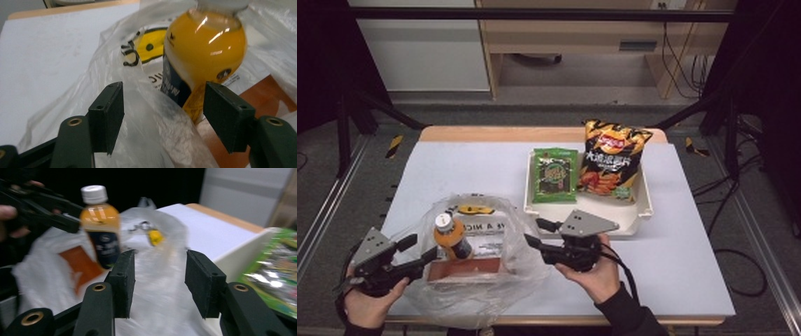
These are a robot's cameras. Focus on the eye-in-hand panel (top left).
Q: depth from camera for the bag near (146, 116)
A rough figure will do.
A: About 18 cm
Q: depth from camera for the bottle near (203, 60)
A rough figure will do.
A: About 10 cm
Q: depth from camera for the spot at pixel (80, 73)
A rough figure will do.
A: About 25 cm
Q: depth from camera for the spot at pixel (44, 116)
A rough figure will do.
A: About 19 cm
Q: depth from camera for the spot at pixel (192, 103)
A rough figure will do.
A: About 13 cm
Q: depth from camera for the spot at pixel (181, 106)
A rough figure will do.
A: About 13 cm
